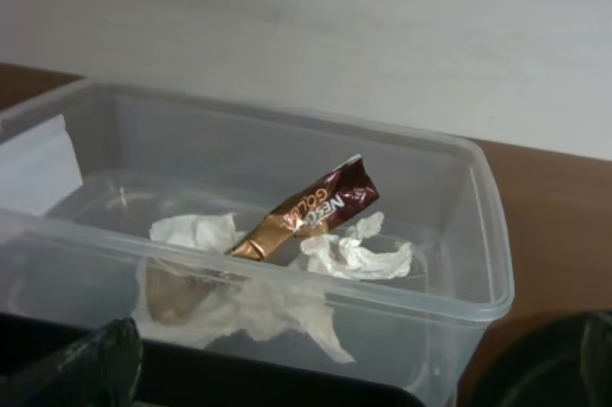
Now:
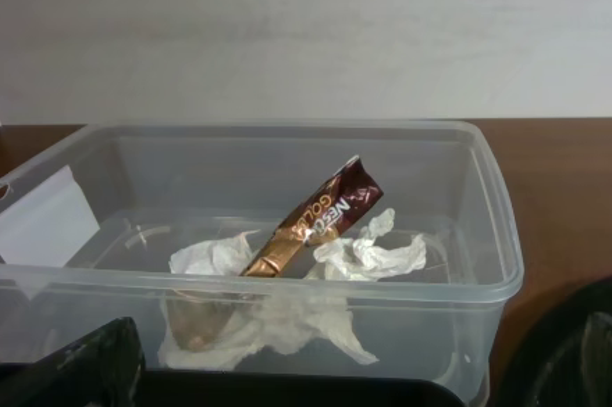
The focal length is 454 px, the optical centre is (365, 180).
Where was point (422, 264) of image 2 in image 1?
[405, 272]
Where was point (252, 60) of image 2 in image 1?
[261, 41]
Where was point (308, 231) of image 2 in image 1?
[299, 221]
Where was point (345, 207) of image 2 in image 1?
[339, 204]
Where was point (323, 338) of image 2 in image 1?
[299, 330]
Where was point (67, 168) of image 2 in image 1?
[60, 117]
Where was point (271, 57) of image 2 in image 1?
[281, 42]
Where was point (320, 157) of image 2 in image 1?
[320, 150]
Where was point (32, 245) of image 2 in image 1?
[12, 189]
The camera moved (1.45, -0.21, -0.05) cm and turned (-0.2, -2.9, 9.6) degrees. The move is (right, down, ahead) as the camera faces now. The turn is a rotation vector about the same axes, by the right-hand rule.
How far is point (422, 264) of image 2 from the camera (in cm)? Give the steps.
Match in image 1: (405, 272)
Lens distortion: small
Without the rotation = (405, 272) rotated by (0.2, 2.9, -9.6) degrees = (443, 261)
Disparity in x = 443 - 422 = 21 px
Pixels from centre = 443 - 365 = 78 px
Depth = (focal length * move right - pixels from centre * move ahead) / disparity = (454 * 1.45 - 78 * (-0.05)) / 21 = (658.3 - (-3.9)) / 21 = 662.2 / 21 = 31.5 cm
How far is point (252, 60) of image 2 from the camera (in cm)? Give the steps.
Match in image 1: (261, 41)
Lens distortion: small
Without the rotation = (261, 41) rotated by (0.2, 2.9, -9.6) degrees = (263, 58)
Disparity in x = 263 - 252 = 11 px
Pixels from centre = 263 - 365 = -102 px
Depth = (focal length * move right - pixels from centre * move ahead) / disparity = (454 * 1.45 - (-102) * (-0.05)) / 11 = (658.3 - 5.1) / 11 = 653.2 / 11 = 59.4 cm
